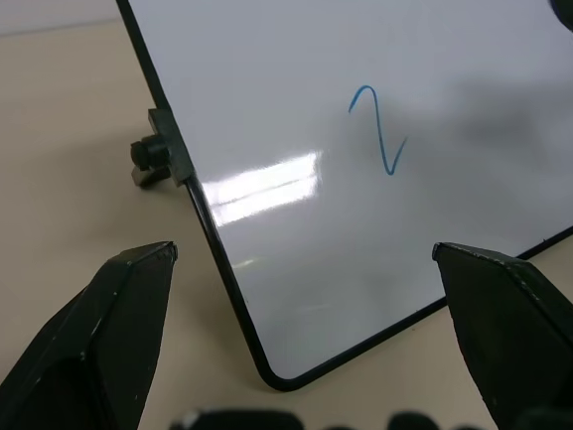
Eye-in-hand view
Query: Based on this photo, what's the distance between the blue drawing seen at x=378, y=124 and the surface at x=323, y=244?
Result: approx. 0.070 meters
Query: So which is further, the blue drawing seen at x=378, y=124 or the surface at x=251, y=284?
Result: the blue drawing seen at x=378, y=124
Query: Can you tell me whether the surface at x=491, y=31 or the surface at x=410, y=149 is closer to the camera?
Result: the surface at x=410, y=149
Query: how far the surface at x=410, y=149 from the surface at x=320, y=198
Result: approx. 0.060 meters
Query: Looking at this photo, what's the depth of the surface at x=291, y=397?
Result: approx. 0.162 meters
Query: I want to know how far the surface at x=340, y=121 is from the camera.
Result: approx. 0.193 meters
